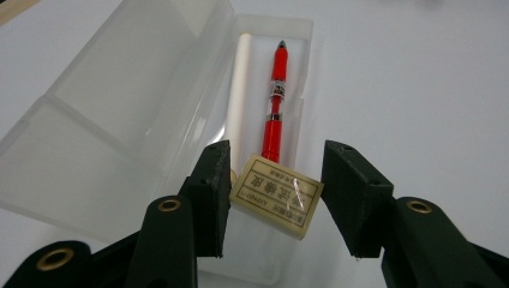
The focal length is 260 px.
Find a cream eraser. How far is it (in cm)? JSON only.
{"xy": [276, 195], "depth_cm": 9.5}
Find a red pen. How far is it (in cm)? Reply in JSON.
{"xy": [275, 102], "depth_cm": 19.0}
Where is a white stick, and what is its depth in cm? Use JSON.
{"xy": [240, 90], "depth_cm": 20.2}
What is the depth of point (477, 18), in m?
0.25
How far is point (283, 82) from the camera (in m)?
0.20
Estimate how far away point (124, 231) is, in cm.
13.4
